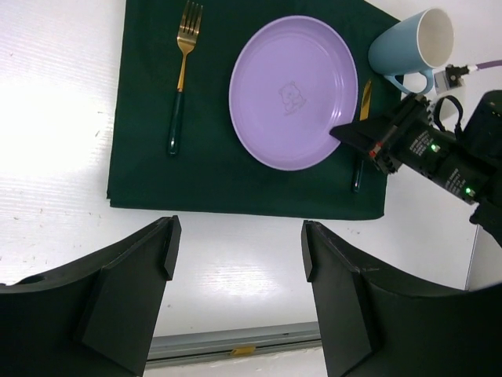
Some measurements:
* **the fork at [189, 29] horizontal side vs hand:** Left
* **TCP lateral offset to the plate at [293, 82]:** Right: 0.06m
* **axial distance tip to the fork at [189, 29]:** 0.33m
